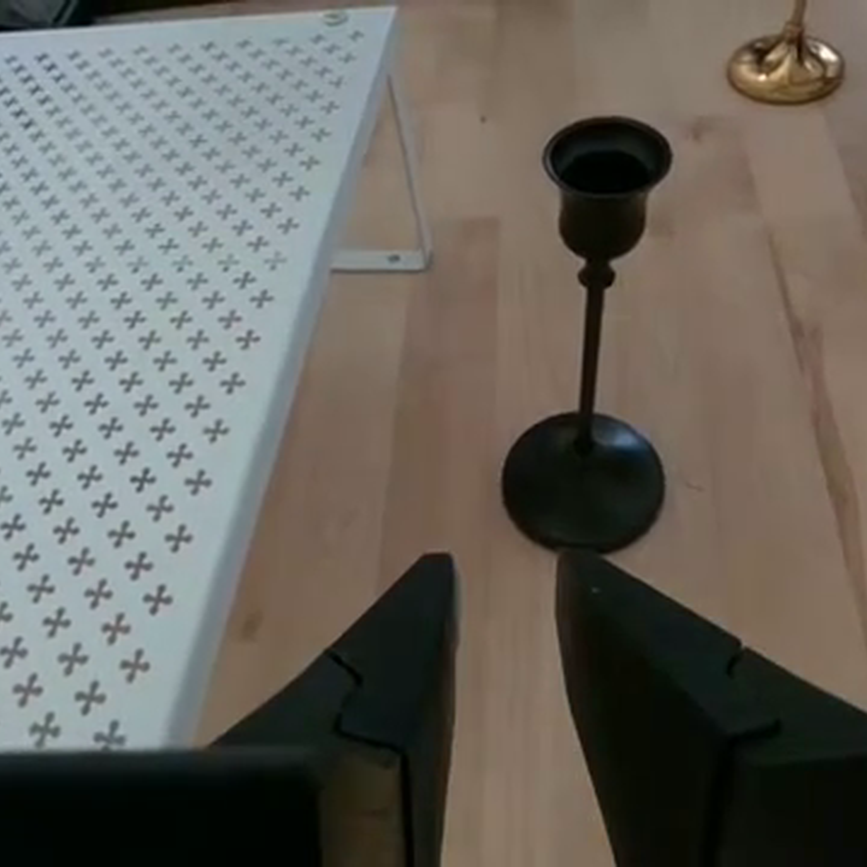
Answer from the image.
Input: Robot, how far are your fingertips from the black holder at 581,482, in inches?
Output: 8.9
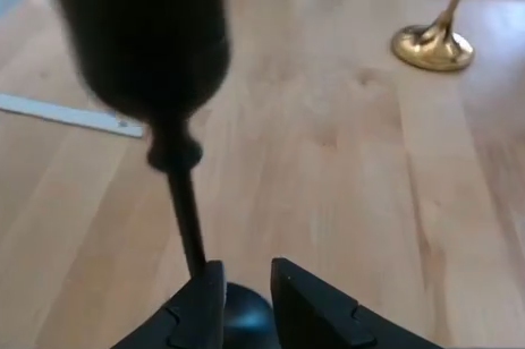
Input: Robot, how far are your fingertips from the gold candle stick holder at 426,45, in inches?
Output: 12.2
